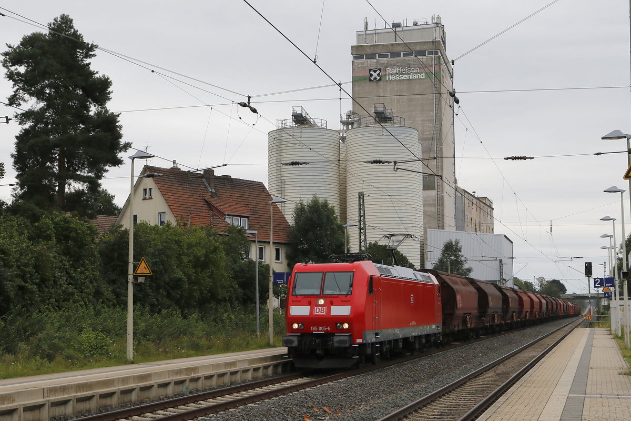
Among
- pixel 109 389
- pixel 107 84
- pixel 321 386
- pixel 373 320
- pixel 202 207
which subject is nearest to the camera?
pixel 109 389

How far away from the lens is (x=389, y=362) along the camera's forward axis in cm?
2334

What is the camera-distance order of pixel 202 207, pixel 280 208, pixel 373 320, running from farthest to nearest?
pixel 280 208, pixel 202 207, pixel 373 320

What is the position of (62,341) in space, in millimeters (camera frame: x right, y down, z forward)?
(-7964, 4135, 22688)

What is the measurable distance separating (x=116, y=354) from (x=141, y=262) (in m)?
3.11

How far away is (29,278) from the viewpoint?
27031mm

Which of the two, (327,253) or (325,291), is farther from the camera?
(327,253)

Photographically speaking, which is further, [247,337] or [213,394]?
[247,337]

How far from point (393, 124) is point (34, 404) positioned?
69.1m

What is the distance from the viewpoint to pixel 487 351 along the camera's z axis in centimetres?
2980

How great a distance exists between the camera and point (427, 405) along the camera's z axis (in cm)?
1463

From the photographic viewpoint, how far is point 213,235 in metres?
42.6

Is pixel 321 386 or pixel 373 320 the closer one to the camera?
pixel 321 386

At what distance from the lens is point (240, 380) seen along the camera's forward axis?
18.8 meters

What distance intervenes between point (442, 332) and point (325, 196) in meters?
41.2

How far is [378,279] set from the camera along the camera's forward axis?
2158 cm

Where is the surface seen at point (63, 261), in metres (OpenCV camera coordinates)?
(-10.72, 2.18, 30.66)

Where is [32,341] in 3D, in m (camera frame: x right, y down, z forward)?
(-8.74, 4.06, 22.27)

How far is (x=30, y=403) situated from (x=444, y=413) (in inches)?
291

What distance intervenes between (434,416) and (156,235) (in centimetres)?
2593

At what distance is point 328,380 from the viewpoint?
18.5 metres

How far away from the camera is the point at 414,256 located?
242ft

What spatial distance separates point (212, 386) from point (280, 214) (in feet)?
156
